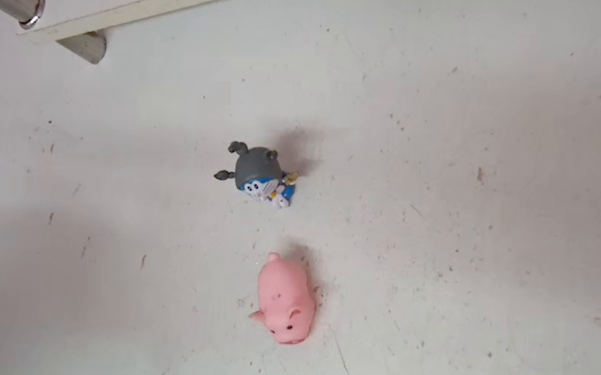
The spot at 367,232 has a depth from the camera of 30.3 centimeters.
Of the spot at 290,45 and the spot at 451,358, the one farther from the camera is the spot at 290,45.
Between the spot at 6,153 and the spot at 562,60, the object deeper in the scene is the spot at 6,153.
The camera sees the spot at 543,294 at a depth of 25.0 centimeters.
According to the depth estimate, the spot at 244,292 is 33.3 centimeters from the camera.
